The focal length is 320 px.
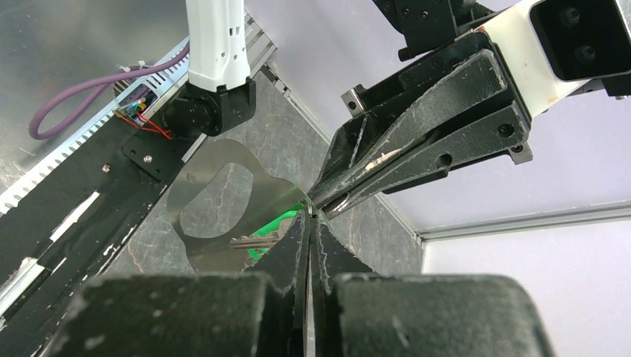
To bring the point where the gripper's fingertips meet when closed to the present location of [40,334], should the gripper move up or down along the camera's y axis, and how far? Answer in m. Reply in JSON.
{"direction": "down", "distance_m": 0.146}

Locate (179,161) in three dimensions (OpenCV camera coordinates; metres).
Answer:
(-0.201, -0.028, 0.480)

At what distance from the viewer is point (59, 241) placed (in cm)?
36.1

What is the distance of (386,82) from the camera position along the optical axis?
20.8cm

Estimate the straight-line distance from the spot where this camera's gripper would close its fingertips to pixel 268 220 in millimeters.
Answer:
33

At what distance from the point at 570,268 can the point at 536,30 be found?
0.777 meters

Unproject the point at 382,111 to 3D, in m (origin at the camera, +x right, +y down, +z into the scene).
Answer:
(0.042, -0.042, 0.200)

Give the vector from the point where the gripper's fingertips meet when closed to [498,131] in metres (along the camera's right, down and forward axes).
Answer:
(0.096, -0.042, 0.015)

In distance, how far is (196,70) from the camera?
382mm

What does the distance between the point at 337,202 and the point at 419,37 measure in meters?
0.143

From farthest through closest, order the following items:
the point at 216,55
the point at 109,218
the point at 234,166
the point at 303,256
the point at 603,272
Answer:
1. the point at 603,272
2. the point at 234,166
3. the point at 109,218
4. the point at 216,55
5. the point at 303,256

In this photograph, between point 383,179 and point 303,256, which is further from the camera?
point 383,179

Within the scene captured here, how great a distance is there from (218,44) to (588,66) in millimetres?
329

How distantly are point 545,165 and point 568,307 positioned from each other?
12.02 inches

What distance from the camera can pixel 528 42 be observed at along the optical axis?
0.162m

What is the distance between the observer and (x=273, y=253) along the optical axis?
0.094 metres

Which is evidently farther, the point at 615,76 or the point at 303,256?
the point at 615,76

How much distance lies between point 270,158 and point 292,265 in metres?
0.545

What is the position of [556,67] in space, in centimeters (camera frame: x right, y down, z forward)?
(12.3, -5.7, 16.1)

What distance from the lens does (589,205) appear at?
746 mm

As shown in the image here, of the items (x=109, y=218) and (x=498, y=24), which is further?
(x=109, y=218)

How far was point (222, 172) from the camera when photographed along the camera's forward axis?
0.539 meters

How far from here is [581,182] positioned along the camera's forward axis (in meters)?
0.706

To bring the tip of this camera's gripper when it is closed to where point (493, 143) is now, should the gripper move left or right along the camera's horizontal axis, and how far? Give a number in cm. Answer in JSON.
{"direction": "right", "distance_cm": 9.4}

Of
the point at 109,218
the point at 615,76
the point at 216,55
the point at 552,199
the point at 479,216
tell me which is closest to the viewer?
the point at 615,76

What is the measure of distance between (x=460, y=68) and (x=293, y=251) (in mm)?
124

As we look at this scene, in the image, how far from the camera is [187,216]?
1.566 feet
